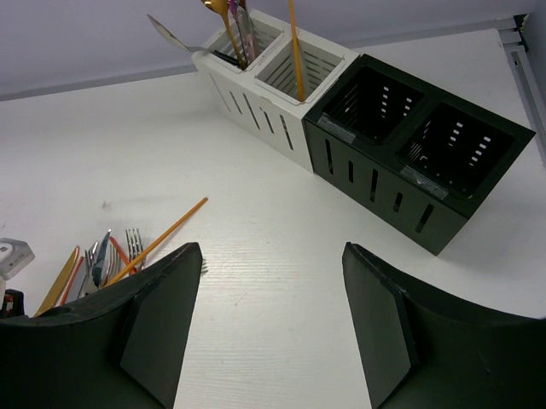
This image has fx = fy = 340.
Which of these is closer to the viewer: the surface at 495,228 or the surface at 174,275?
Pretty sure it's the surface at 174,275.

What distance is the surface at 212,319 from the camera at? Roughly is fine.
Roughly 42 centimetres.

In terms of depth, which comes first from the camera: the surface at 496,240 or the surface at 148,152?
The nearer one is the surface at 496,240.

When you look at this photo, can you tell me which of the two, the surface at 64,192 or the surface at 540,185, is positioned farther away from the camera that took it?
The surface at 64,192 is farther.

